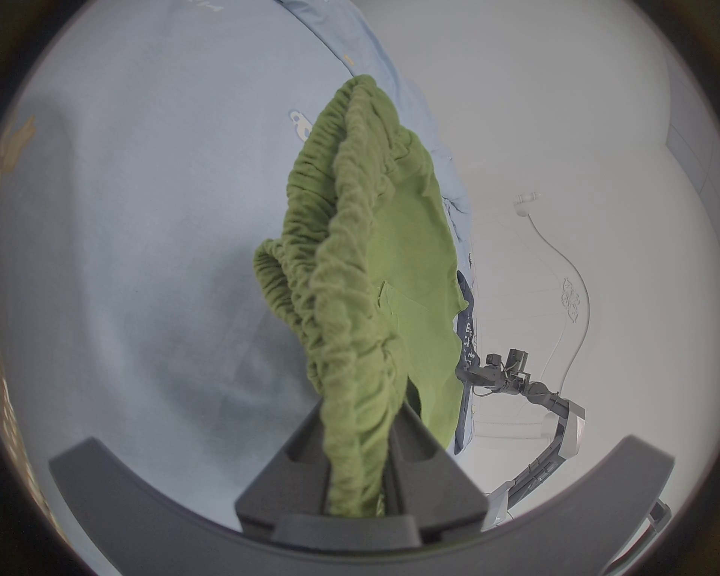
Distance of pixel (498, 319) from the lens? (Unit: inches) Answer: Around 35.1 inches
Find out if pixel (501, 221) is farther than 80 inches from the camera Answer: No
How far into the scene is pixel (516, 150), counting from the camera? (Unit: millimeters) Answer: Around 1072 millimeters
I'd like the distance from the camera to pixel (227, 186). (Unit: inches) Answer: Around 3.6 inches
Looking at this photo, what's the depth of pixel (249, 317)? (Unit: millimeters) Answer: Around 98 millimeters
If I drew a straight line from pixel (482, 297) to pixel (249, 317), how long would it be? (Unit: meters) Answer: Around 1.159 meters
